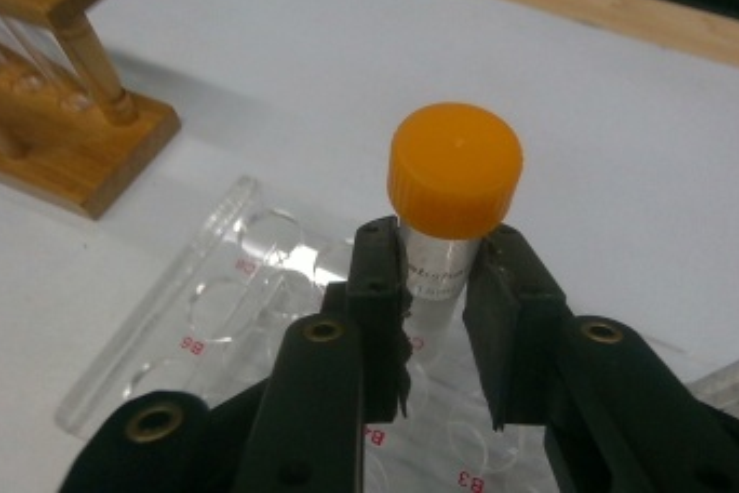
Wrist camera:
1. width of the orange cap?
19 mm
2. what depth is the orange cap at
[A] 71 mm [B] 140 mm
A
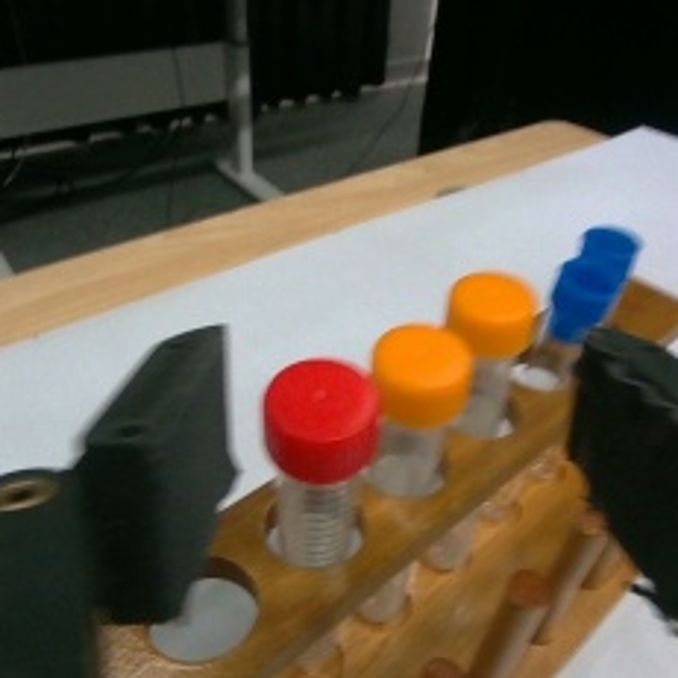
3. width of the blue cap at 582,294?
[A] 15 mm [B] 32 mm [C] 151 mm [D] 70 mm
A
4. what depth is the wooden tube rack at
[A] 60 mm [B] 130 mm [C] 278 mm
B
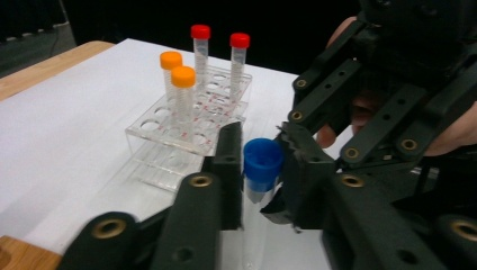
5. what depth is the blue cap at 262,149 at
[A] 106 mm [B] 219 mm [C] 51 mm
A
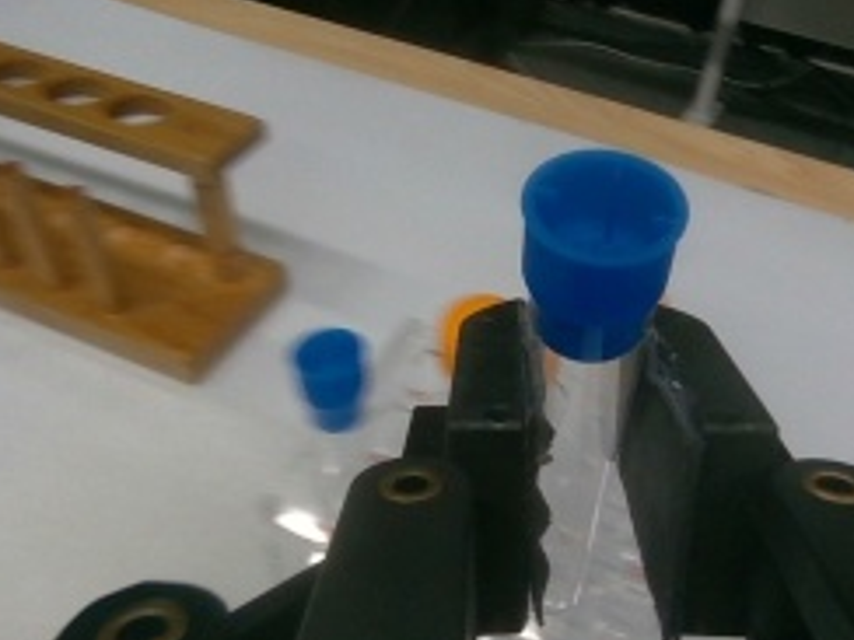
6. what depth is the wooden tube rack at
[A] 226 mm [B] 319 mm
B
